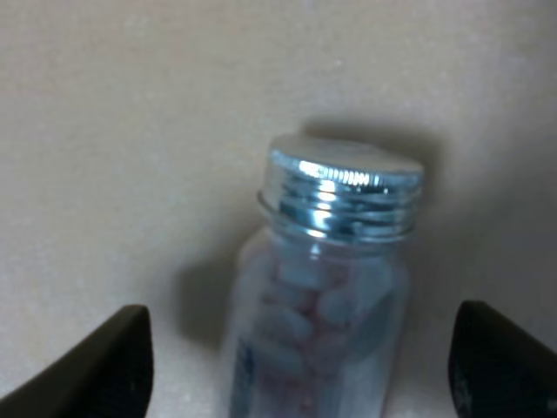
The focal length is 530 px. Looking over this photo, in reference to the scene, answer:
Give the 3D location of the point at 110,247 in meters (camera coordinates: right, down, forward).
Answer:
(-0.040, 0.008, 0.124)

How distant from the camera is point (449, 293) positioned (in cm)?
11.3

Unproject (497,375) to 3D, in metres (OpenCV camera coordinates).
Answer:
(0.036, 0.028, 0.091)

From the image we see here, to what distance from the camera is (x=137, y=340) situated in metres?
0.10

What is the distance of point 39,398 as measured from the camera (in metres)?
0.08

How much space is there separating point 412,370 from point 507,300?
0.085 feet

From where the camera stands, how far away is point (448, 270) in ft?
0.37

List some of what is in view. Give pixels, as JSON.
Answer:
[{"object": "silver cap", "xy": [344, 187]}]

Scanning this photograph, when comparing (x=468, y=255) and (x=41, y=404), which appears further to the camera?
(x=468, y=255)

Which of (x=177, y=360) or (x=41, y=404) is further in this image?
(x=177, y=360)

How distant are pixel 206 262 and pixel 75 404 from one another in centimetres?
4.8

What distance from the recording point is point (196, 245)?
12.1 centimetres

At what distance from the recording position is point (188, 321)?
0.407 ft

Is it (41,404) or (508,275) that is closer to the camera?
(41,404)

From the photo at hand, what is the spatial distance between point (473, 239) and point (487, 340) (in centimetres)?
2.3

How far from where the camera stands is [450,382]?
0.11 metres

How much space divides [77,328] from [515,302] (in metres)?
0.10

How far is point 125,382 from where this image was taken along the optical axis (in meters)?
0.09
